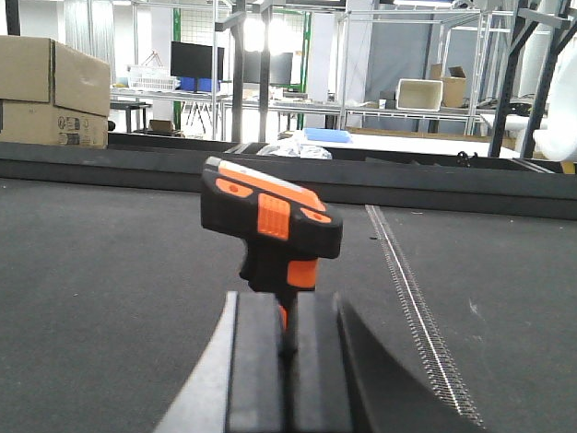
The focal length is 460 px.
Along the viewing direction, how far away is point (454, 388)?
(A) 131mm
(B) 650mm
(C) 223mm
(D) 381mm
(D)
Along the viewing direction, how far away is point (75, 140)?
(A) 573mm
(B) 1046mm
(B)
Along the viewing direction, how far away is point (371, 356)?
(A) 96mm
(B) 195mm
(A)
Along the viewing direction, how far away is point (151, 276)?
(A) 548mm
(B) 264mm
(A)
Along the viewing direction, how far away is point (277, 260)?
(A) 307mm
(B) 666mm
(A)
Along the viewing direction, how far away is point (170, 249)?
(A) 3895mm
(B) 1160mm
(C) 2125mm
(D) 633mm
(D)
